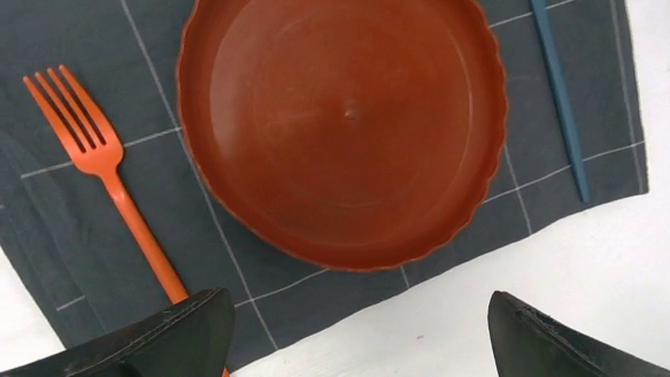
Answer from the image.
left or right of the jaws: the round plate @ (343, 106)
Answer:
left
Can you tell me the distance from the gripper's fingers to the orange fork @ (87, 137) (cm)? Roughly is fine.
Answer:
16
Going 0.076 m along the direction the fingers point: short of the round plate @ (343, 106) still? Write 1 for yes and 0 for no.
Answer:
1
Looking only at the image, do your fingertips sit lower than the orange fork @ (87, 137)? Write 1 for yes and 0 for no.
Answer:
1
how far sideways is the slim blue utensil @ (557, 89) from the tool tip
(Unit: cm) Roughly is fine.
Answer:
12 right
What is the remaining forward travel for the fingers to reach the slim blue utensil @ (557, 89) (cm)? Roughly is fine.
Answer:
17
